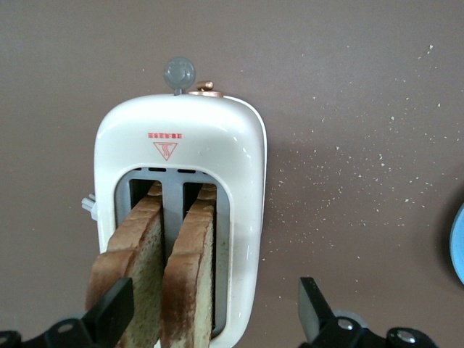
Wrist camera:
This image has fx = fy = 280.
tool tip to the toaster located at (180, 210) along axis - 0.050m
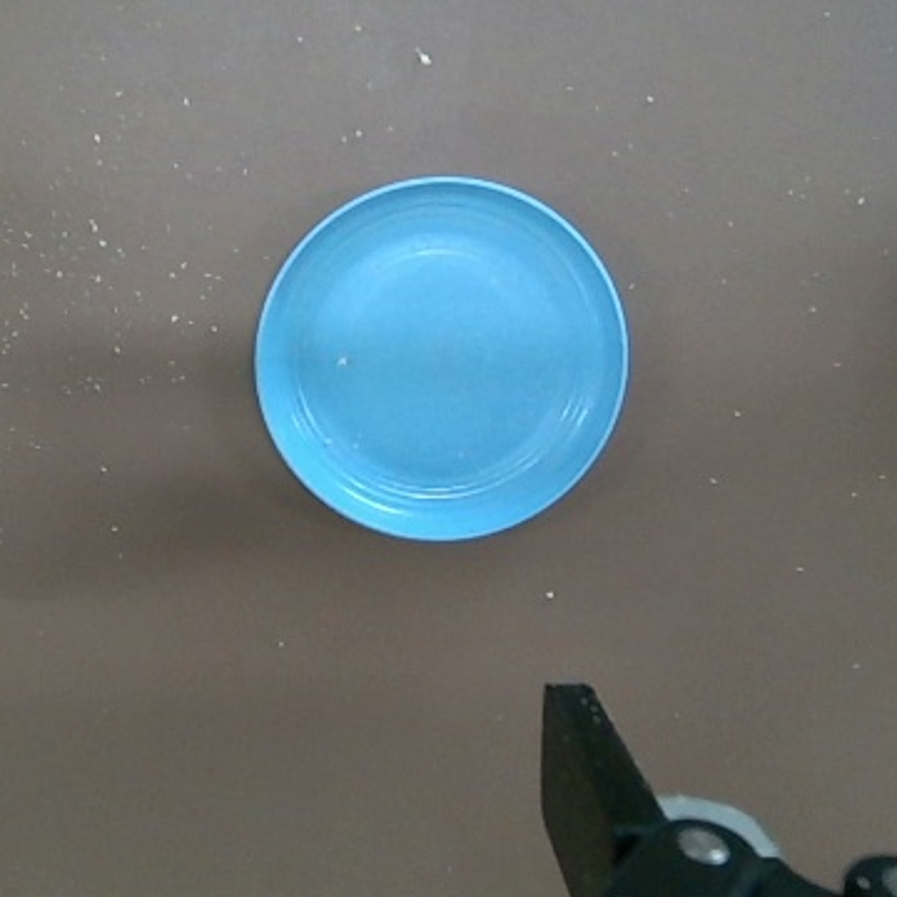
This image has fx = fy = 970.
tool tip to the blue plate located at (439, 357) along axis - 0.370m
